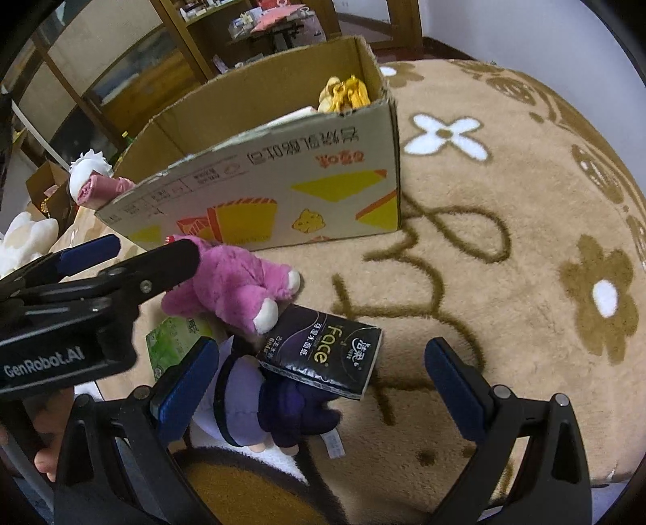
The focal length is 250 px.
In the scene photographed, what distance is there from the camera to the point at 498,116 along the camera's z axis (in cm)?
19.5

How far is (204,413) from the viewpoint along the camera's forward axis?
0.403 ft

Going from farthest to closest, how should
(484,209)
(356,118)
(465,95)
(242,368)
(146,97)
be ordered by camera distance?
(146,97) > (465,95) > (484,209) > (242,368) > (356,118)

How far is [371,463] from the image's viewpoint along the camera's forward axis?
0.123m

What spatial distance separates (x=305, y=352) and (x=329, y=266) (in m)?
0.074

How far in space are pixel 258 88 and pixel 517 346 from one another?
12.09 inches

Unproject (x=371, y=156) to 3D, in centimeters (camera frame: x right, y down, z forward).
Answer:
(2.5, -5.6, 11.6)

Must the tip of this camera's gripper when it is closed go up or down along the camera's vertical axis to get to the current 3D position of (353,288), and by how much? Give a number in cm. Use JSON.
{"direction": "up", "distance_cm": 2.2}

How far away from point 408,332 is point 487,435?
4.15 inches

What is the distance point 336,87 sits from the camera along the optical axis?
5.49 inches

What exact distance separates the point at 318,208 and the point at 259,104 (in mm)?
152

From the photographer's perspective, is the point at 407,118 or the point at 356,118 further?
the point at 407,118

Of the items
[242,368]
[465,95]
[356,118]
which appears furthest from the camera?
[465,95]

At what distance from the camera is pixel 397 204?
15.3cm

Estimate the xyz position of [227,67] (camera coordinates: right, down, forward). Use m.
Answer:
(-0.528, -1.119, 0.976)

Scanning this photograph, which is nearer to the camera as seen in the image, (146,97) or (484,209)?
(484,209)

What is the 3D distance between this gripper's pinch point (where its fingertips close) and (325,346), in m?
0.009

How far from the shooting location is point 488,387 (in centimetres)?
6.5

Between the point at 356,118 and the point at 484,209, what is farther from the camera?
the point at 484,209

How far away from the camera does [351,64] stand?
0.551 ft

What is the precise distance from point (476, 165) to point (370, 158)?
13.6 centimetres

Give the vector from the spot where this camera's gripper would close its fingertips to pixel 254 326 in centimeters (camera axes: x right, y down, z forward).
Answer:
(-4.0, -0.3, 0.8)

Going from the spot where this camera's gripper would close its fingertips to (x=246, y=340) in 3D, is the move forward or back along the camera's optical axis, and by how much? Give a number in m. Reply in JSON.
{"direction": "forward", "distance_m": 0.049}

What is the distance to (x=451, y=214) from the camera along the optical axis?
0.563 feet

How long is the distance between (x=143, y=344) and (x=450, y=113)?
42.3cm

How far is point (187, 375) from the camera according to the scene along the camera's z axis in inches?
2.96

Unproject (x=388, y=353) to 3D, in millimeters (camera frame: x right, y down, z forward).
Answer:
(42, 55, 150)
